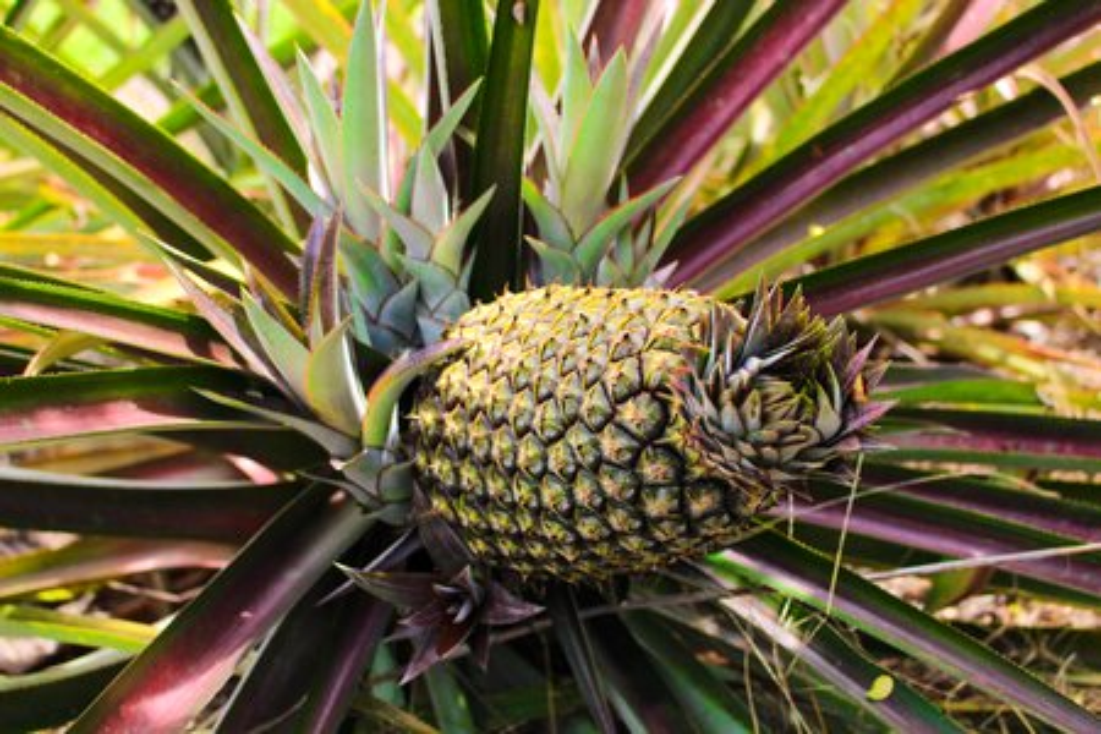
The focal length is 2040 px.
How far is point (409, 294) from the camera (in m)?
1.15
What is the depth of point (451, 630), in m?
1.09
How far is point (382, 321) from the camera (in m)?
1.16
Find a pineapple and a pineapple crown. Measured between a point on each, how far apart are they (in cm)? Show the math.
Pineapple: pixel (632, 424), depth ~ 97.3 cm
Pineapple crown: pixel (779, 392), depth ~ 92.2 cm
Difference in the image plane ~ 6.6 cm
Depth difference = 97.3 - 92.2 = 5.1 cm
Distance = sqrt(difference in the image plane**2 + depth difference**2) = sqrt(6.6**2 + 5.1**2) = 8.3 cm
